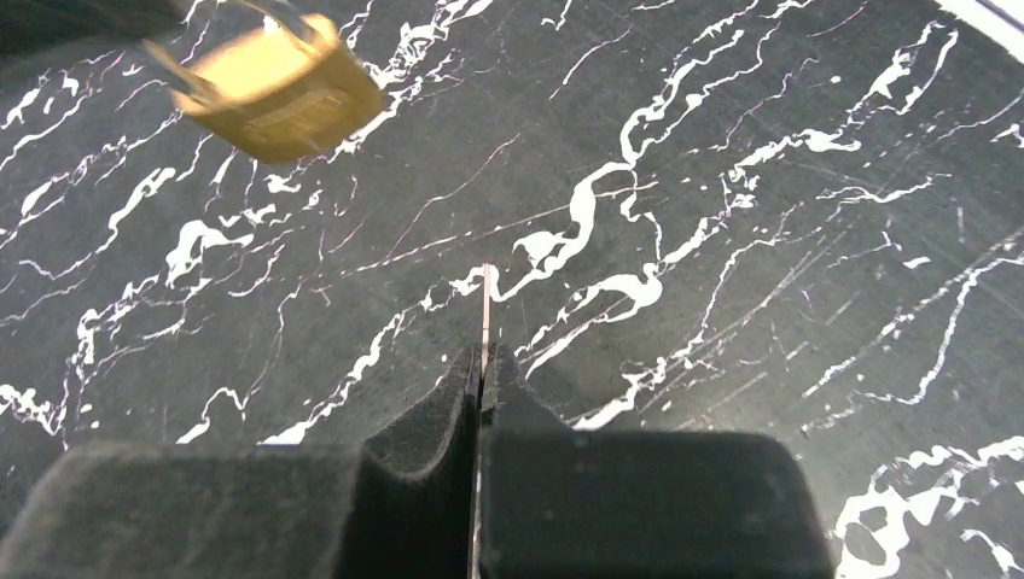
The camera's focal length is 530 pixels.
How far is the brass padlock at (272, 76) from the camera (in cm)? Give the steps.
Actual size ~ 4.5 cm
Endpoints: (193, 117), (342, 41)
Size in pixels = sqrt((342 - 193)**2 + (117 - 41)**2) = 167 px
Distance = focal length * actual size / size in pixels = 530 * 4.5 / 167 = 14.3 cm
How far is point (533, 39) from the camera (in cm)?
26.6
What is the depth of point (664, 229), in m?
0.233
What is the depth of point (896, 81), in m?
0.222
